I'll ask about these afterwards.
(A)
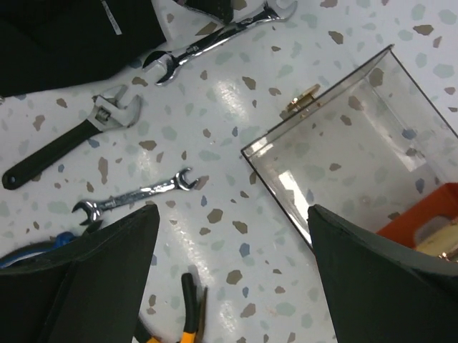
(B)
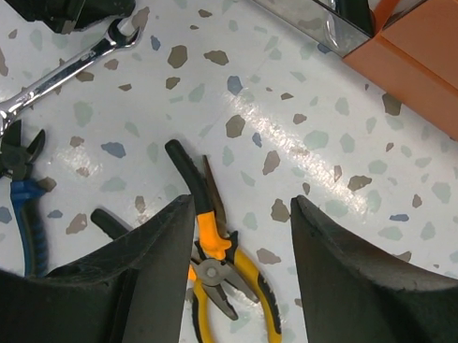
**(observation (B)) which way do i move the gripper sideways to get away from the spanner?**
right

